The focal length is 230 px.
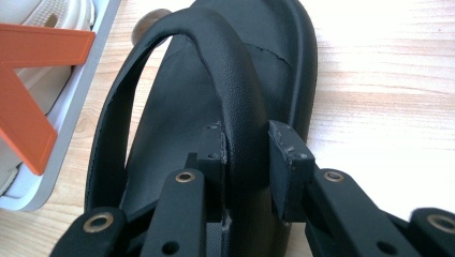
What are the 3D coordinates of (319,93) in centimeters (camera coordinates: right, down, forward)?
(6.2, -2.3, 15.5)

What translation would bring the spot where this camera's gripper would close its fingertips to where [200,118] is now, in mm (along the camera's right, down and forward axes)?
(-27, -13, 46)

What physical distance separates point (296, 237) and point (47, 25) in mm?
264

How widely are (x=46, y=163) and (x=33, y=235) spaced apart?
6.0 centimetres

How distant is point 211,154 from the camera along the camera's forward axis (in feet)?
0.248

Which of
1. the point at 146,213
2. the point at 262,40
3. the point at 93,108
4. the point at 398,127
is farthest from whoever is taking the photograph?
the point at 93,108

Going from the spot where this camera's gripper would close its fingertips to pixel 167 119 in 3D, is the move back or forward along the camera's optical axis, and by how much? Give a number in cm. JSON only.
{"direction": "forward", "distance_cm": 6.0}

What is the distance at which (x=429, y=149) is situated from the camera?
0.126 metres

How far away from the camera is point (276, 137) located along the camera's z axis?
3.35 inches

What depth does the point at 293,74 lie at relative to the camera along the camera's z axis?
122 millimetres

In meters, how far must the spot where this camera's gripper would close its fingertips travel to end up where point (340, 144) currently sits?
0.066

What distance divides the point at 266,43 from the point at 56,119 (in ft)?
0.646

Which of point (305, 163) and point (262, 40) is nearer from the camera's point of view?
point (305, 163)

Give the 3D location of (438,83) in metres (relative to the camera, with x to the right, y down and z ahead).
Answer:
(0.123, -0.026, 0.135)

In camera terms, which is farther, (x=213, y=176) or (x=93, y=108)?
(x=93, y=108)

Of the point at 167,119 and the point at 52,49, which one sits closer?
the point at 167,119

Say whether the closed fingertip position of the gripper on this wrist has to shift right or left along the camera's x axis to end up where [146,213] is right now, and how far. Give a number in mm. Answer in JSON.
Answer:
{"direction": "left", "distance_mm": 32}

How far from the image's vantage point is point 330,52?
16.3cm

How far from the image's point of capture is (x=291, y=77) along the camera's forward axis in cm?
12.4

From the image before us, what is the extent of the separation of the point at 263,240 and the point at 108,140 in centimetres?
13.9

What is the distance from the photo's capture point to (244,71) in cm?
9.3

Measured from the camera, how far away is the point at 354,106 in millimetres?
145

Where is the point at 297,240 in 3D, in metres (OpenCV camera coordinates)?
(0.037, 0.059, 0.121)

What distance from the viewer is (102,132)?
17.4cm

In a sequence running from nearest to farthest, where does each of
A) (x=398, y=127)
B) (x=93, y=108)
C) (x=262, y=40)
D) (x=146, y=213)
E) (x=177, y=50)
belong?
(x=146, y=213) < (x=398, y=127) < (x=262, y=40) < (x=177, y=50) < (x=93, y=108)

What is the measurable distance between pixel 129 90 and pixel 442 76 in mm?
205

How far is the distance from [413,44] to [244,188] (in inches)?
5.83
